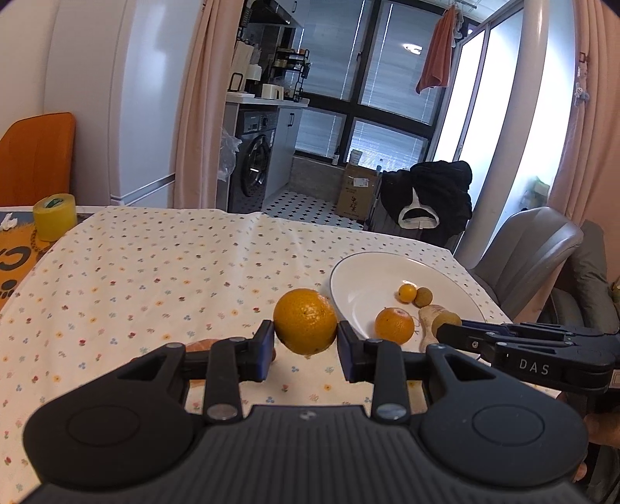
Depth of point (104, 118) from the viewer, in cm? It's about 65.6 cm away.
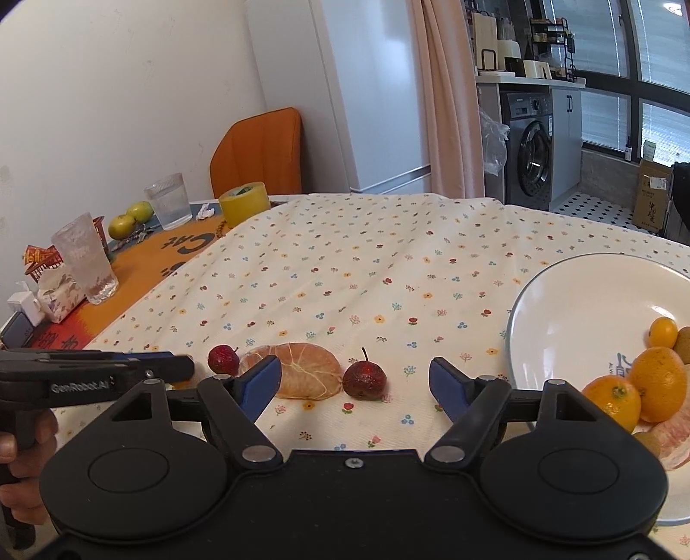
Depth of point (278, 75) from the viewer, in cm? It's about 96.2 cm away.
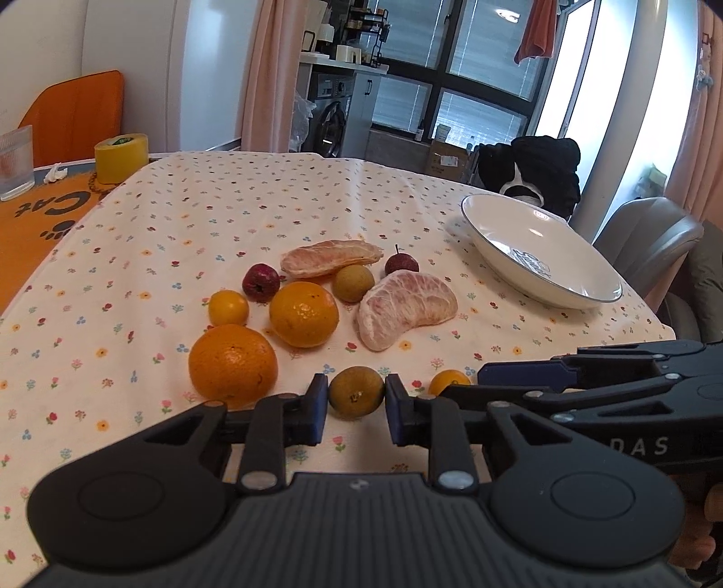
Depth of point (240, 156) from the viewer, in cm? It's about 44.7 cm away.
